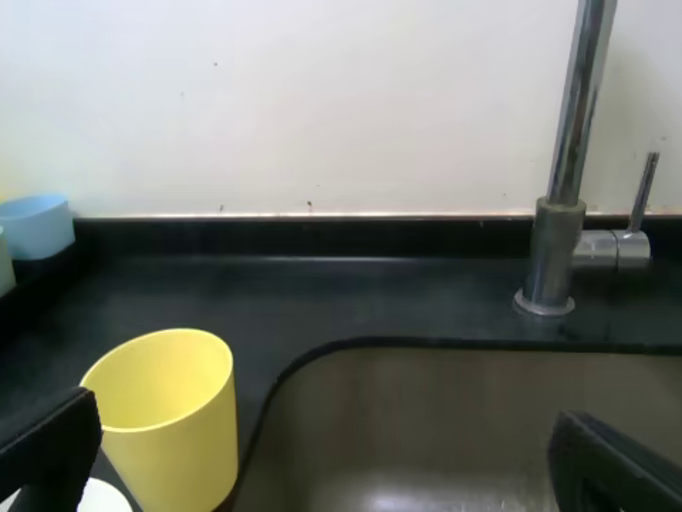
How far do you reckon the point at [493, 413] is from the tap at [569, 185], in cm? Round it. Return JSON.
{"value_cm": 19}

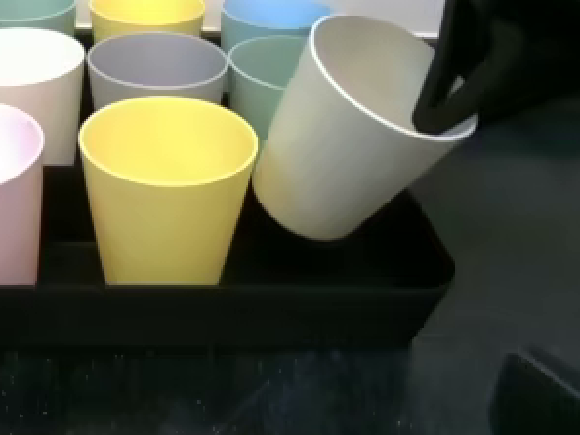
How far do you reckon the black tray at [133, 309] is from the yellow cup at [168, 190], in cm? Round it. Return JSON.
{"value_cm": 6}

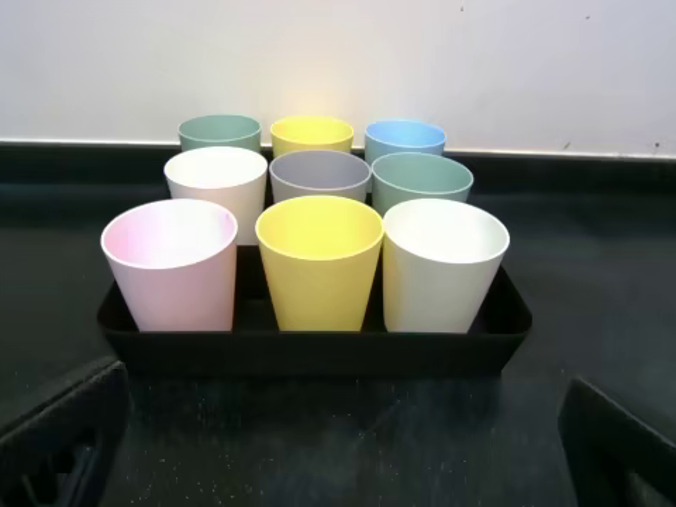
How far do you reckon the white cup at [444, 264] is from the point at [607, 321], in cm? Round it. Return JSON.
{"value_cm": 18}

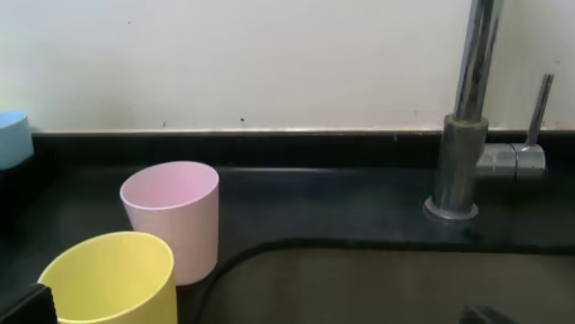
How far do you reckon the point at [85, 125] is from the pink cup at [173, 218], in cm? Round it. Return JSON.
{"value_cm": 30}

